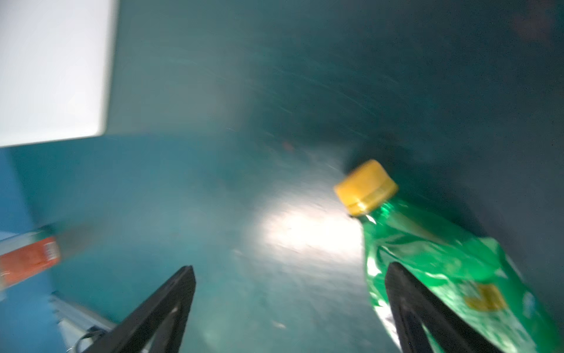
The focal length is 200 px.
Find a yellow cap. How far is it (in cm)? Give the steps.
Position in the image: (369, 186)
Edges: (344, 205), (386, 172)
Apparent size = √((386 - 344)² + (205 - 172)²) = 53 px
Real size ≈ 3.0 cm
Distance = focal length × real size / apparent size = 200 × 3.0 / 53 = 11.3 cm
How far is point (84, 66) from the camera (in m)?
0.202
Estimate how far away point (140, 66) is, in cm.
20.0
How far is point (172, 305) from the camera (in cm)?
8.1
